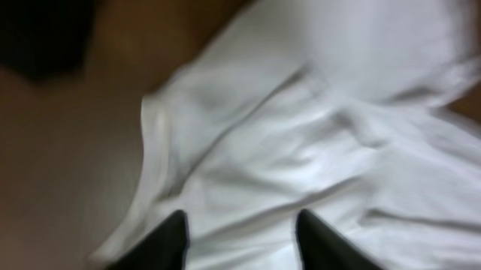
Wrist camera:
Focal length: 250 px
end effector lateral offset to the white fabric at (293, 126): 1.9 inches right
TCP to the white fabric along tool axis: 5.5 inches
